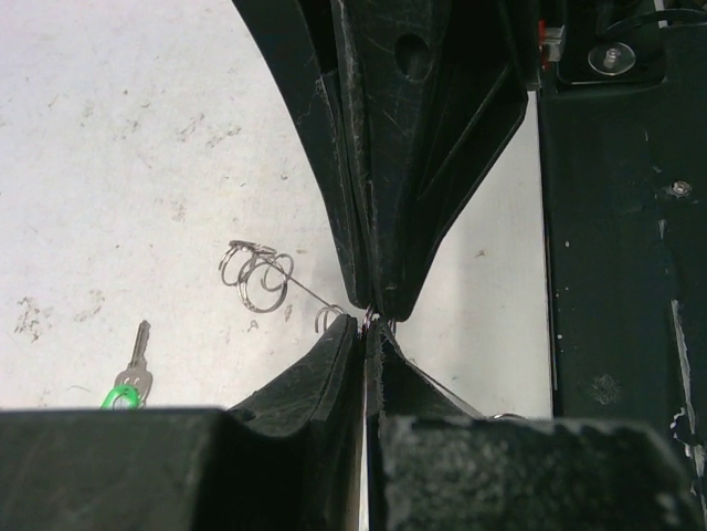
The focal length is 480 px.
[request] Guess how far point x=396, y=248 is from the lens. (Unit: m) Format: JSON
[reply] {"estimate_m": 0.128}
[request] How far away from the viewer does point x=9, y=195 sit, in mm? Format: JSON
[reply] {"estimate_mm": 403}
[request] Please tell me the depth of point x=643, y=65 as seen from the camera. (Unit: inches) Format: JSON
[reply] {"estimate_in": 12.2}
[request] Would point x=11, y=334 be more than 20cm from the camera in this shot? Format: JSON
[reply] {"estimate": true}
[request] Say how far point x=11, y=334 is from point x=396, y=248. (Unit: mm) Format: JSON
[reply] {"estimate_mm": 336}
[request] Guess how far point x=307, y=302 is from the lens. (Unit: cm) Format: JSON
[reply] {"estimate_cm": 30.3}
